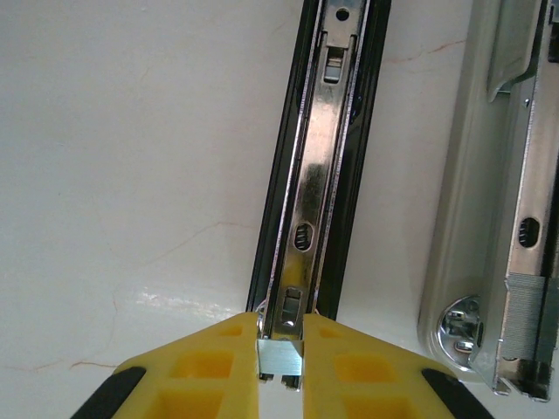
1. please estimate depth for the surface at x=272, y=46
13.7cm
2. Along the viewing direction, how far away is the bright metal channel at x=319, y=174?
11.0cm
3. Compute the depth of the surface at x=168, y=231 in camera coordinates.
15.0cm
4. If I'm looking through this camera, how far away is the surface at x=199, y=395?
5.8cm
5. What distance is the surface at x=150, y=178 from the camera at?
14.9cm
6. Compute the norm of the vector from the bright metal channel at x=319, y=174 to the surface at x=272, y=46.
6.2cm
7. Guess how far the surface at x=514, y=104 is from the lens.
10.7cm
8. Which is nearest the camera out of the surface at x=461, y=369 and the surface at x=326, y=362?
the surface at x=326, y=362
